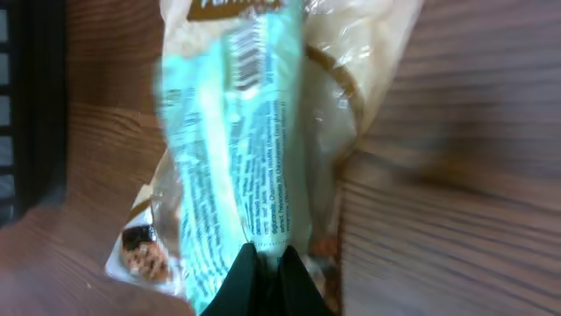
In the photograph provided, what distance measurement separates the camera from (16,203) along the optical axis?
0.277 metres

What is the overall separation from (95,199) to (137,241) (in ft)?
0.446

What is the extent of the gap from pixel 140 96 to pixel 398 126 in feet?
0.653

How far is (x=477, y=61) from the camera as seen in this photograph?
0.372 feet

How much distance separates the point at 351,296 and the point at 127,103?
22.6cm

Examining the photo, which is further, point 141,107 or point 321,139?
point 141,107

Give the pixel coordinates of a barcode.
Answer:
(250,48)

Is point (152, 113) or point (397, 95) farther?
point (152, 113)

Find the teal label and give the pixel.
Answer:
(237,150)

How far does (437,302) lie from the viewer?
12.7 cm

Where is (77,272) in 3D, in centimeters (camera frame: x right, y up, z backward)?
(-22.8, -13.2, -32.0)

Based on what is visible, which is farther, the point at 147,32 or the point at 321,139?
the point at 147,32

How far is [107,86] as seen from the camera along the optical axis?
0.257 metres

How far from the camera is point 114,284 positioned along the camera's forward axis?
278mm

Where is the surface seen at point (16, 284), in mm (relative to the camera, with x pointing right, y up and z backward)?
(-400, -196, -431)

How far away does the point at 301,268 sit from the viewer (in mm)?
75

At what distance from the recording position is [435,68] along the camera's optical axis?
121 millimetres

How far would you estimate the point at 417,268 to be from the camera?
0.428ft

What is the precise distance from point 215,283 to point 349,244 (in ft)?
0.230
